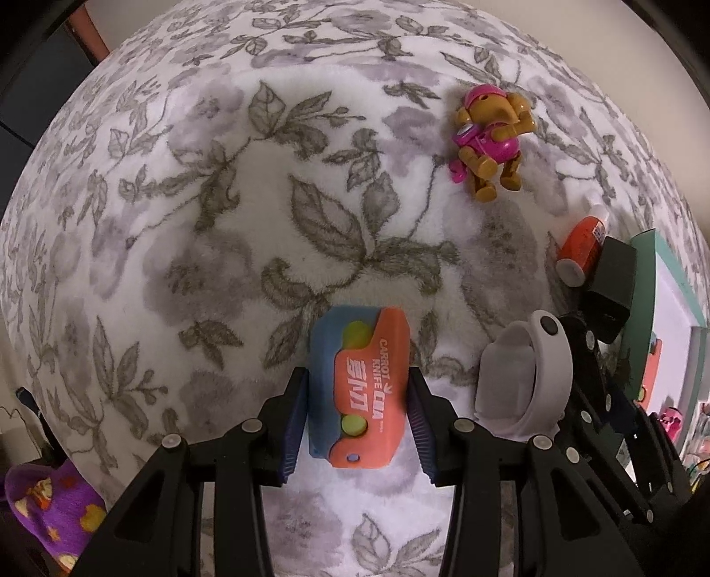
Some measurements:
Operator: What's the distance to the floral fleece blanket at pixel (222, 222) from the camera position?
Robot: 12.9cm or so.
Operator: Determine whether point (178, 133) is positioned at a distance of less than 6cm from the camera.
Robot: nope
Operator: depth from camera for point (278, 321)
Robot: Somewhere near 12.5cm.
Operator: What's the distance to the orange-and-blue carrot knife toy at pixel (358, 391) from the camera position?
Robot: Somewhere near 10.3cm.
